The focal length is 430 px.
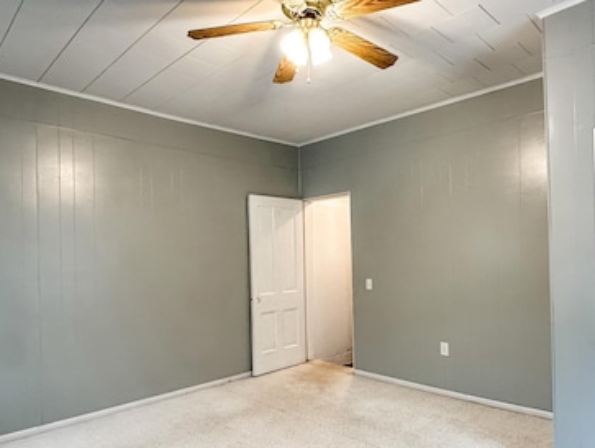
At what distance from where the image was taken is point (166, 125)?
14.4ft

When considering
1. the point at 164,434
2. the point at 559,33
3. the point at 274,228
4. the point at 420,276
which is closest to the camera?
the point at 559,33

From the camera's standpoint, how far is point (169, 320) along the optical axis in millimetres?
4226

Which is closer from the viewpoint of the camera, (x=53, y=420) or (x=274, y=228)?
(x=53, y=420)

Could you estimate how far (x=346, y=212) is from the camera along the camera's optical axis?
20.4ft

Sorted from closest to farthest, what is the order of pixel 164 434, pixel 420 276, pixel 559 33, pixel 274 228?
pixel 559 33, pixel 164 434, pixel 420 276, pixel 274 228

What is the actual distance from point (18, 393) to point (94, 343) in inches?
24.5

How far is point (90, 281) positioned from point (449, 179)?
3339 mm

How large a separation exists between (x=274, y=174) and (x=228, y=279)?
1.39m

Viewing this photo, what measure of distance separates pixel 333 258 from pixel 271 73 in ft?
10.1

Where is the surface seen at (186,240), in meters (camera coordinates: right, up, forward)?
(-1.11, -0.19, 4.44)

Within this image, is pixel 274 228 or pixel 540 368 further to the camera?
pixel 274 228

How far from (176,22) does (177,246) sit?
2.24 meters

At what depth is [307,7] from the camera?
2.26m

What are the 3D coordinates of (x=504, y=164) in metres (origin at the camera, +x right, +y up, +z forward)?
(1.77, 0.49, 3.66)

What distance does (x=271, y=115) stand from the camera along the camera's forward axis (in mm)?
4396

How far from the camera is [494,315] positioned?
11.9 ft

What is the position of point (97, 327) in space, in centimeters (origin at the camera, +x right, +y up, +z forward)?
(-172, -91, 378)

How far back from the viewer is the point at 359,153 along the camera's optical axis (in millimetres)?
4829

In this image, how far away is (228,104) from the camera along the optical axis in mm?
4066

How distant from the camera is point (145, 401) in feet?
13.0

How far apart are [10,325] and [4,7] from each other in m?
2.18
